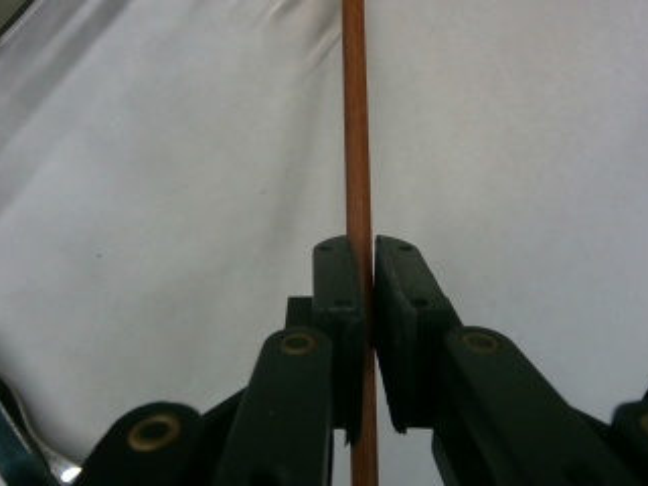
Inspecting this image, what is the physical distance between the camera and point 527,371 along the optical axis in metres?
0.062

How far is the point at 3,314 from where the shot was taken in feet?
0.443

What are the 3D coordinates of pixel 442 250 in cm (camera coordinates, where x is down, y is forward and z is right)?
(0.2, 14.7, 4.0)

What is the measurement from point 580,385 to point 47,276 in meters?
0.176

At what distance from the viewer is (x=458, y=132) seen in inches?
5.97

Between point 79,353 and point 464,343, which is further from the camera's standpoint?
point 79,353

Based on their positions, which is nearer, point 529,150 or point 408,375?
point 408,375

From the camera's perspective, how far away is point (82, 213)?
0.459 feet

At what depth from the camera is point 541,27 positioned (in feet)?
0.519

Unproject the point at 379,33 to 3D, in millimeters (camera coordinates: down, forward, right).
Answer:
(-74, 154, 20)

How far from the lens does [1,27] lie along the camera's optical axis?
0.140 metres

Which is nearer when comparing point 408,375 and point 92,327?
point 408,375

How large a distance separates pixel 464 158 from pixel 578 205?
4.3cm

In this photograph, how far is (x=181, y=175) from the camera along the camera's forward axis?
14.3cm

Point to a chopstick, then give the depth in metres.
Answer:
(357, 152), 0.098 metres

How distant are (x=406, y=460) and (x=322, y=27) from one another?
14.7 centimetres

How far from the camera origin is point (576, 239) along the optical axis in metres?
0.150
